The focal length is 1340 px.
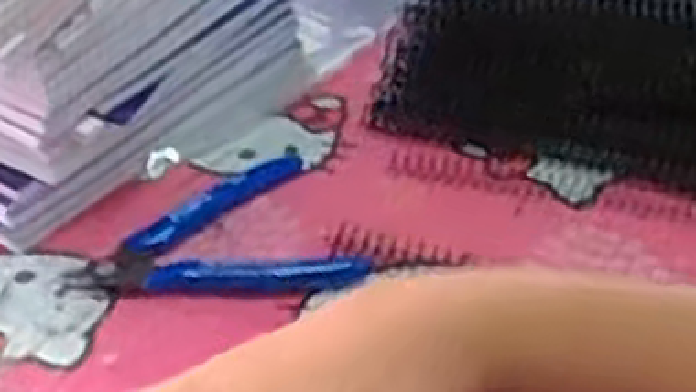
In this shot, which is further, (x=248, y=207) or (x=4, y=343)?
(x=248, y=207)

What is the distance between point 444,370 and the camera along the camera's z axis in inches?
12.05

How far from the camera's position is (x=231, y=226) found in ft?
1.99

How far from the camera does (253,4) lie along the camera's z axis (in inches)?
25.91

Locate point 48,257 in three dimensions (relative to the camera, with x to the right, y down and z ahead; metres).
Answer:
(-0.130, 0.027, 0.587)

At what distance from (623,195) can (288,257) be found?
160mm

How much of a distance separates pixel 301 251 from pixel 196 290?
5.2 centimetres

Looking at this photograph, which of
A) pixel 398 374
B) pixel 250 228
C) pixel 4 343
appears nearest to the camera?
pixel 398 374

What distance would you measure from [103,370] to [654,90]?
283mm

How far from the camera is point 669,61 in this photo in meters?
0.63

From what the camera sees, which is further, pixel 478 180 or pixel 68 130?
pixel 478 180

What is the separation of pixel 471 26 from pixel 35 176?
21.9 cm

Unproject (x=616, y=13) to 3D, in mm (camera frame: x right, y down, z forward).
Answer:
(129, -88, 639)

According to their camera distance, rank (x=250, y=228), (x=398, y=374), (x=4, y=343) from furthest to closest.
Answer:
(x=250, y=228) → (x=4, y=343) → (x=398, y=374)

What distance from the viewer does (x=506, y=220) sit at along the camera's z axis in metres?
0.61

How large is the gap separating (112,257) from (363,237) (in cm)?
10.8

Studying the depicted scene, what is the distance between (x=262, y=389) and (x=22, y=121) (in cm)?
30.5

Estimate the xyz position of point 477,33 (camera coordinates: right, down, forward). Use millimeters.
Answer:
(63, -78, 645)

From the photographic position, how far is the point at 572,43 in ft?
2.09

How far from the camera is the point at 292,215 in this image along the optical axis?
61.1 cm

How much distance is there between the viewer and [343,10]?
73.2cm

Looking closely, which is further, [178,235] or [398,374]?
[178,235]

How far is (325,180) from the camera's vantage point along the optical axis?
630 mm
